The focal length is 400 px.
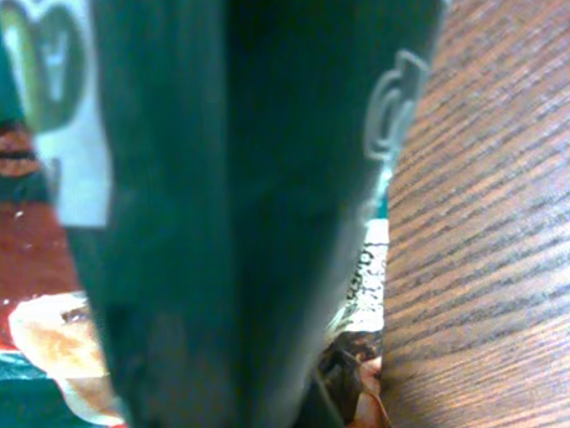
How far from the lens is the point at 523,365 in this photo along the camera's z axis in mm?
108

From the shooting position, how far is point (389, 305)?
11.5 cm

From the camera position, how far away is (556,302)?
0.332 ft

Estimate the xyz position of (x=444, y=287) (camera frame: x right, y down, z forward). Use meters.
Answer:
(0.042, 0.019, 0.109)

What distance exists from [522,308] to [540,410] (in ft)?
0.099

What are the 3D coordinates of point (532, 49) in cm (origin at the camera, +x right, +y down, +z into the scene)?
(5.2, -3.5, 8.8)

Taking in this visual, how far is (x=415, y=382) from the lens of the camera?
0.119 meters

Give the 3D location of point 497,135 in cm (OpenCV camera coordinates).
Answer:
(4.8, -1.8, 9.4)

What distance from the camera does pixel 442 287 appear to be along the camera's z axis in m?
0.109

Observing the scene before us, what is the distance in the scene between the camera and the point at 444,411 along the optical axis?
0.391ft

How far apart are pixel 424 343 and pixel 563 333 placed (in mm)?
33

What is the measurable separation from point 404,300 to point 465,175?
37 millimetres

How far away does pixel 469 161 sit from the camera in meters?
0.098

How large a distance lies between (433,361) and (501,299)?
0.086 feet

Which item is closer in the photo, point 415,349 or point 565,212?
point 565,212

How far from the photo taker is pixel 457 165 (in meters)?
0.099

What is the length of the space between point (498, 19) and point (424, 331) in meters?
0.079

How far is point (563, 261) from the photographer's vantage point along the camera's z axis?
0.098 metres

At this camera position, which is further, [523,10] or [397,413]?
[397,413]

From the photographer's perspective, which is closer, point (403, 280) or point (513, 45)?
point (513, 45)

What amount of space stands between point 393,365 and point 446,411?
0.020 meters
